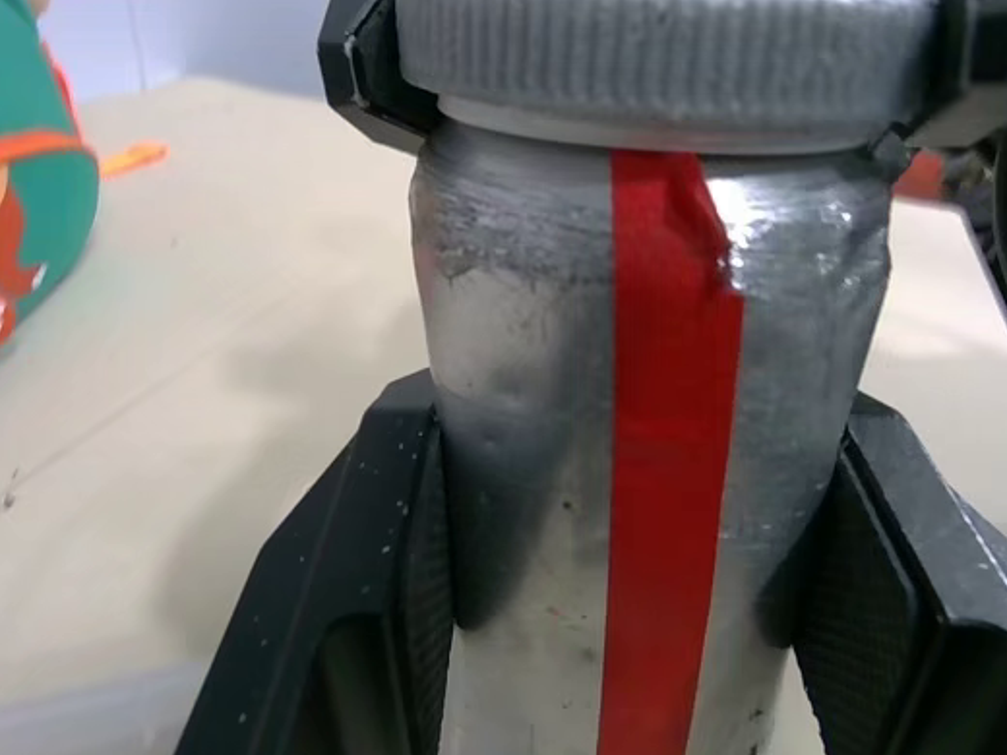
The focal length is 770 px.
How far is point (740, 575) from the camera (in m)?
0.070
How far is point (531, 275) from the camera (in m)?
0.060
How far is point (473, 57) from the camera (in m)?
0.060
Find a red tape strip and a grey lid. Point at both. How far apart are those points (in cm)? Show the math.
Red tape strip: pixel (676, 316), depth ≈ 5.9 cm
Grey lid: pixel (632, 45), depth ≈ 5.5 cm
Offset across the image ≈ 2.0 cm
Depth offset = 5.9 − 5.5 = 0.4 cm
Total distance = √(offset across the image² + depth offset²) = √(2.0² + 0.4²) = 2.0 cm
